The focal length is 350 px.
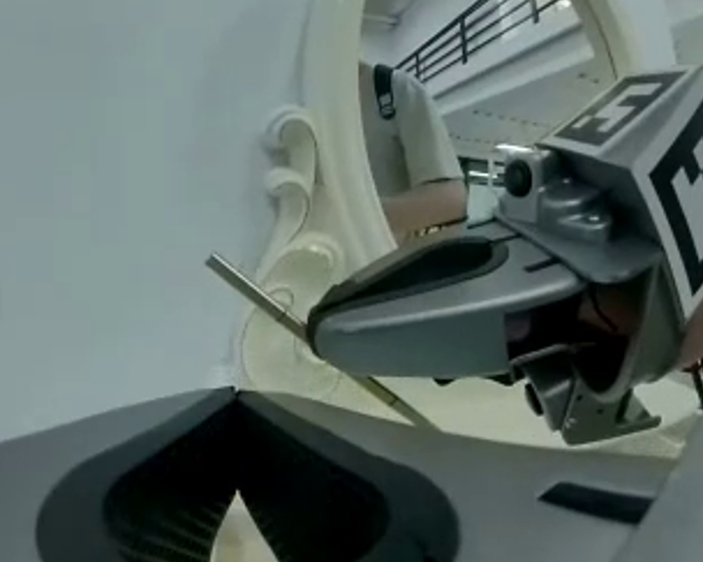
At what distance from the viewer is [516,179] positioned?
167mm

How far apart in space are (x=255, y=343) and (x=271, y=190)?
157mm

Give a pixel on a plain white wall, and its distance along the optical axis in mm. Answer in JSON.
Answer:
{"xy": [31, 40], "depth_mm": 220}

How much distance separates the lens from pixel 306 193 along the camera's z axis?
32.8cm

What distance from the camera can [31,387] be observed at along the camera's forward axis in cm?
32.2

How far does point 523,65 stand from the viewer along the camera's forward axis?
10.773 feet

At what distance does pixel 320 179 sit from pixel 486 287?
0.231 meters

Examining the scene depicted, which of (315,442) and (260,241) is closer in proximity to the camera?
(315,442)

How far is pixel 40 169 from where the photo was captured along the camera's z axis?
266 millimetres

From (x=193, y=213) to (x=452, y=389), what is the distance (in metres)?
0.370

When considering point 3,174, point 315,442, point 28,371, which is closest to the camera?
point 315,442

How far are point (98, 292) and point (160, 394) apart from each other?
144 millimetres

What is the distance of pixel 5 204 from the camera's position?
26.1 cm

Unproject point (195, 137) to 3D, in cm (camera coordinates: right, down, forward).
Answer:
(-15.6, -14.7, 31.3)

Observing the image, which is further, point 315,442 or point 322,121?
point 322,121

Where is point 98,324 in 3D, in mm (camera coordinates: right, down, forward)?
(-280, 63, 331)

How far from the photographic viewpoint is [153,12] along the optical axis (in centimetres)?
26.0

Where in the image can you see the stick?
(262, 297)

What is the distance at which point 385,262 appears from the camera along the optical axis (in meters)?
0.188
